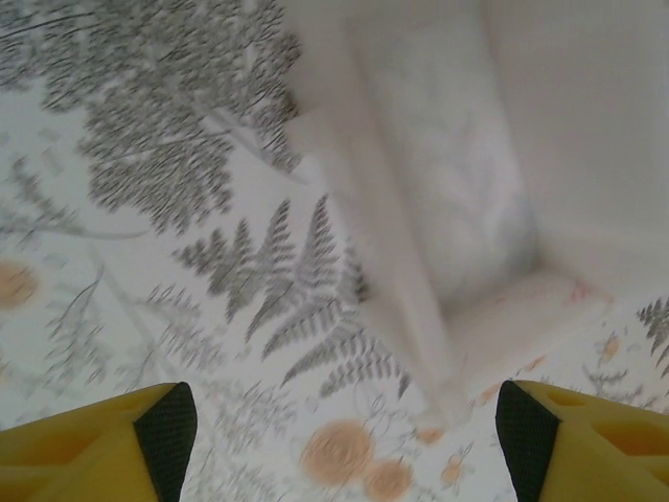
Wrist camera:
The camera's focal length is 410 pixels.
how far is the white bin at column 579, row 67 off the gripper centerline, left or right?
right 9.3 centimeters
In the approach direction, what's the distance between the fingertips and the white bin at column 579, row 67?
10.6 centimeters
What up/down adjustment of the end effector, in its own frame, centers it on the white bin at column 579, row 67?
up 6.8 centimeters
